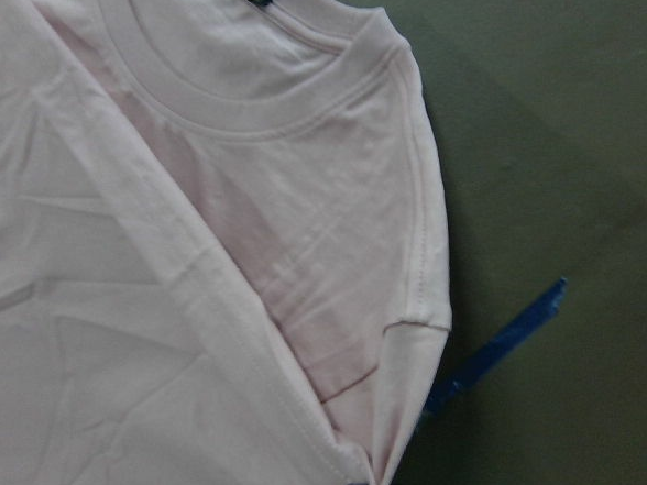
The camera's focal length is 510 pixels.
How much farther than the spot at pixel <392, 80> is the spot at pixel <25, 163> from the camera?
5 cm

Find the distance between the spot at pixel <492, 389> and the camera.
23 cm

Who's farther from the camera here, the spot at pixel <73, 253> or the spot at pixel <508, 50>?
the spot at pixel <73, 253>

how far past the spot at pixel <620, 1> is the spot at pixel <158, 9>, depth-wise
5 cm

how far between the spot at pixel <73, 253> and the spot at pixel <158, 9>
14 cm

